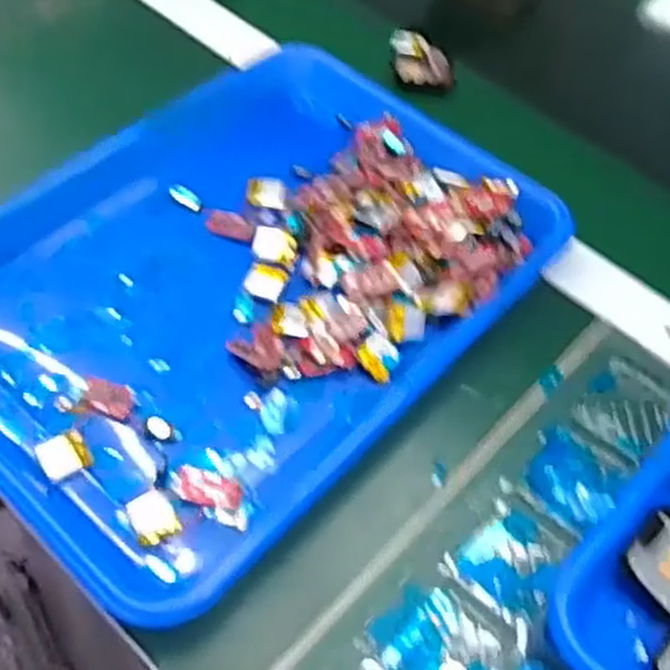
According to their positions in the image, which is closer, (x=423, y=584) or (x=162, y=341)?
(x=423, y=584)

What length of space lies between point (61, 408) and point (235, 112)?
22.6 cm

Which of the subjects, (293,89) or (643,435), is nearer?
(643,435)

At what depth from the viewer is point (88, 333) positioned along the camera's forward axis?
1.425 feet

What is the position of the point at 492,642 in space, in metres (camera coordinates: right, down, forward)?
(0.069, 0.133, 0.352)

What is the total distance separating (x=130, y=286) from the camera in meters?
0.460

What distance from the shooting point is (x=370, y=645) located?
0.343 m

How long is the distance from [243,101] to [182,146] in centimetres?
5.2

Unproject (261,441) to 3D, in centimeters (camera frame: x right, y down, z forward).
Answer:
(-3.6, 5.2, 40.3)

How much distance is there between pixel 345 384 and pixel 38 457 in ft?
0.489

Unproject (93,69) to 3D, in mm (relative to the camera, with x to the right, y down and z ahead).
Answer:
(-193, -214, 657)

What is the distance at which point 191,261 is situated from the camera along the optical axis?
0.468 m

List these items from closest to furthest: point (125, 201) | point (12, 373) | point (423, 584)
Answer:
point (423, 584)
point (12, 373)
point (125, 201)

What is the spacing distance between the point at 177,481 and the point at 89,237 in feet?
0.552

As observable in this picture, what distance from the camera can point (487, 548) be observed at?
378mm

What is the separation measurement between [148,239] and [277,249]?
7.9 cm

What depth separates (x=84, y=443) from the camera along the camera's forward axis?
39.6 centimetres

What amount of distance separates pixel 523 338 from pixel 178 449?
0.662 feet

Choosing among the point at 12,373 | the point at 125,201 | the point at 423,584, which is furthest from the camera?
the point at 125,201

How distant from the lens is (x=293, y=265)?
457 millimetres

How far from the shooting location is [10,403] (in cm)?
39.8

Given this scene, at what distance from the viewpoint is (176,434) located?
0.400m
